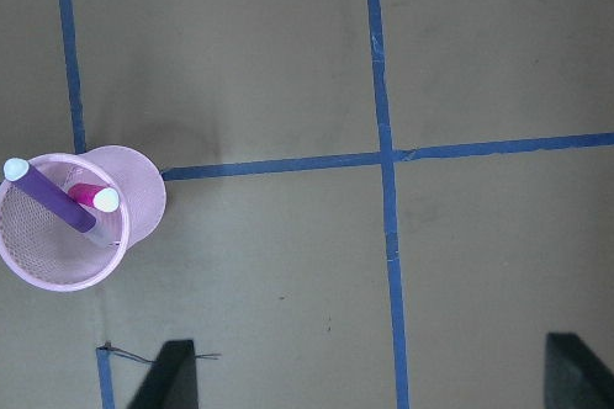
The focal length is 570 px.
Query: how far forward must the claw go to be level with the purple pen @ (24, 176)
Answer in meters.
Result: Approx. 0.189m.
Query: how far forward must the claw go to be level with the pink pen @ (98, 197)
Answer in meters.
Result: Approx. 0.201m.
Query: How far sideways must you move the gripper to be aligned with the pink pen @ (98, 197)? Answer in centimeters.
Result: That's 15.5cm to the left.
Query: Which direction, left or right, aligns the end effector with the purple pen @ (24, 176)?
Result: Easy: left.
